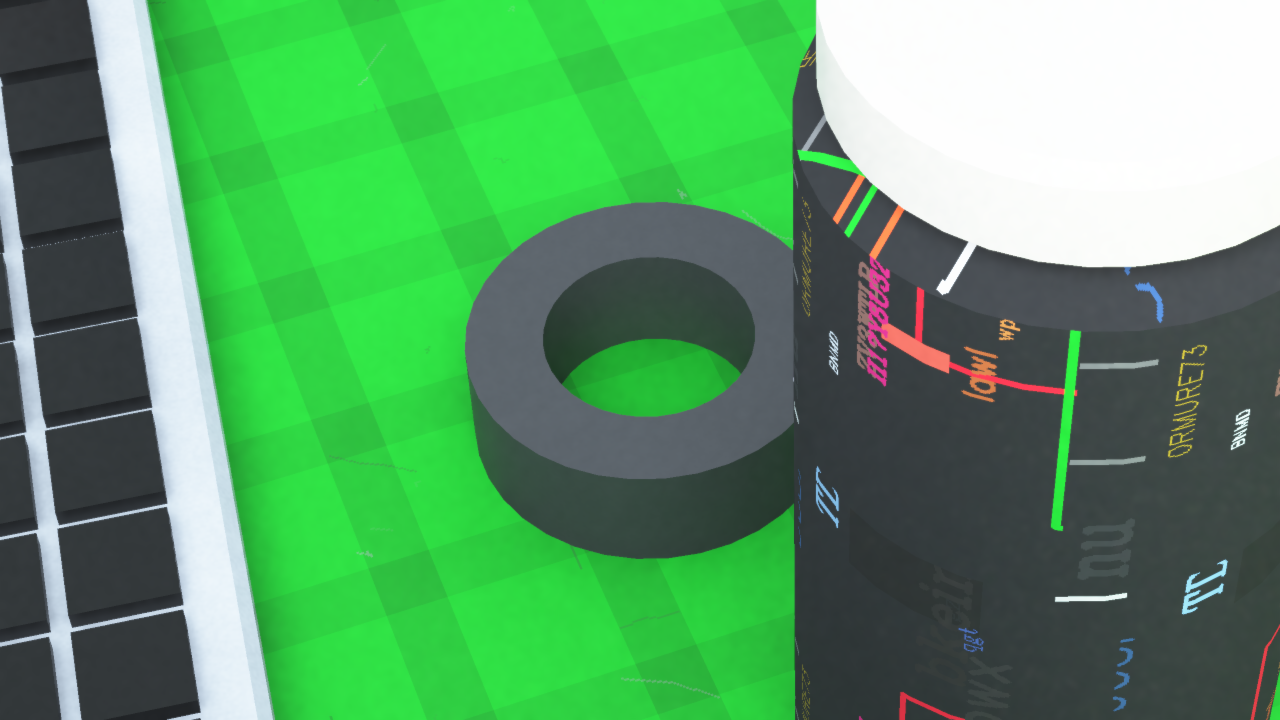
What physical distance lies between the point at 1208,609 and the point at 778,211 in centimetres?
16.1

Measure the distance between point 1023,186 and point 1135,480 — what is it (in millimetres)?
44

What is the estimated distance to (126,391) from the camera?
456 mm

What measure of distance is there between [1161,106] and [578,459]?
0.156 m

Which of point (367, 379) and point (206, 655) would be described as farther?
point (367, 379)

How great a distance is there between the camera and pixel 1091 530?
0.335 m

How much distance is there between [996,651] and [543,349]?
12.1 centimetres

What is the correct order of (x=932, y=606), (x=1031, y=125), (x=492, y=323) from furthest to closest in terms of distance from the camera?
1. (x=492, y=323)
2. (x=932, y=606)
3. (x=1031, y=125)

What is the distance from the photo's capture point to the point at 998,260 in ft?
1.024

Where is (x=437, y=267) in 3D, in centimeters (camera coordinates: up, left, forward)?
(1.5, 3.3, 49.4)

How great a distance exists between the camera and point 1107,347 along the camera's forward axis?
312 mm

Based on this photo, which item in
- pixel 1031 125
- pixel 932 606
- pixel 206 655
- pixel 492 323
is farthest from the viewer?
pixel 492 323

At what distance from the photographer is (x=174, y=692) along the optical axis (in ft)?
1.376

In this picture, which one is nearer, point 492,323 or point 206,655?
point 206,655

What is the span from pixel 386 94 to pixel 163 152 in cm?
4.5

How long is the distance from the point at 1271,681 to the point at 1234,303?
3.55 inches

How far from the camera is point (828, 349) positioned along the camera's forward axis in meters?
0.339

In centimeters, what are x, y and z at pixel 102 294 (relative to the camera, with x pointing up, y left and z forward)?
(1.0, 8.3, 46.9)

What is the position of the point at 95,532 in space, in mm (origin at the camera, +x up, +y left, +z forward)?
(-25, 79, 438)

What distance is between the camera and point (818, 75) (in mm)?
323

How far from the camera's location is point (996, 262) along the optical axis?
312mm

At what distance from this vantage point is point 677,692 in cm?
43.7

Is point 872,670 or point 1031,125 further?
point 872,670
